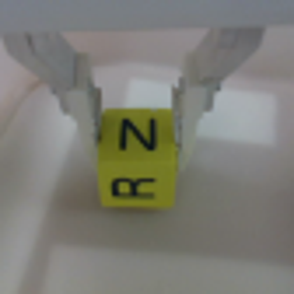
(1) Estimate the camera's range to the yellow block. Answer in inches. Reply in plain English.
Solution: I'd say 6.7 in.
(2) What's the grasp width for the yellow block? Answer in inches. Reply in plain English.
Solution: Roughly 1.4 in.
